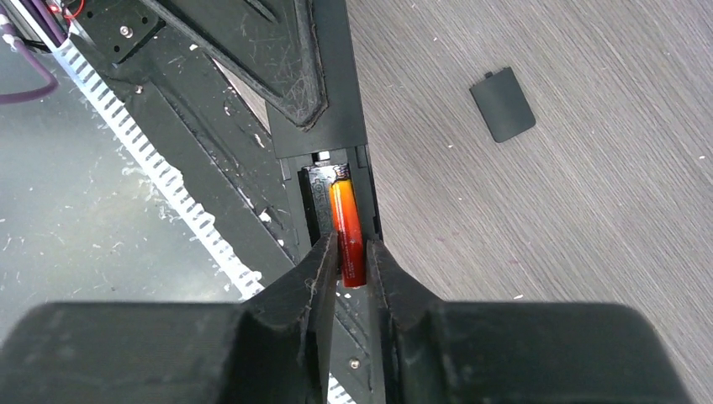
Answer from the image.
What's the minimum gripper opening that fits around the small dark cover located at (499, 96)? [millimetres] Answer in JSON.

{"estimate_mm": 38}

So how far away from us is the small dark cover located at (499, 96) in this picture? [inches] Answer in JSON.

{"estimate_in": 12}

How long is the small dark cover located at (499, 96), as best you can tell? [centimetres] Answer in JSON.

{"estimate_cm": 6}

